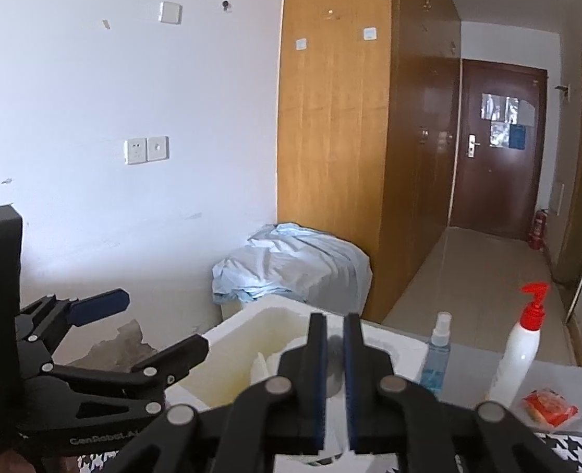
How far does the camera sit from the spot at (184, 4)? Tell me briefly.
Looks like 0.955 m.
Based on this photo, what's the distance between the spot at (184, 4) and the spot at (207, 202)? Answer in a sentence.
The distance is about 0.840 m.
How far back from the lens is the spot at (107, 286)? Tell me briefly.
About 1.008 m.
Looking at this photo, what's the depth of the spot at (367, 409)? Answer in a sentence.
That's 0.072 m.
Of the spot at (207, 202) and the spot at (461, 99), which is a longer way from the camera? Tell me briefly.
the spot at (461, 99)
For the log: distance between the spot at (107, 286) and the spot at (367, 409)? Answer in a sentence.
That's roughly 1.168 m.
